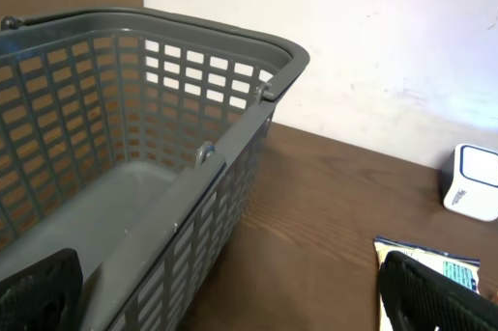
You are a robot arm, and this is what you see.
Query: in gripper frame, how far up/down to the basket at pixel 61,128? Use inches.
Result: Down by 3.0 inches
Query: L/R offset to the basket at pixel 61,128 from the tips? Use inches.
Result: Left by 8.6 inches
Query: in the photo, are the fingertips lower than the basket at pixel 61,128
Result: Yes
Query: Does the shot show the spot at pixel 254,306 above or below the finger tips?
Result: Below
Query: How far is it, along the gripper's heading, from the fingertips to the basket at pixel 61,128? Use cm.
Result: ~31.8 centimetres
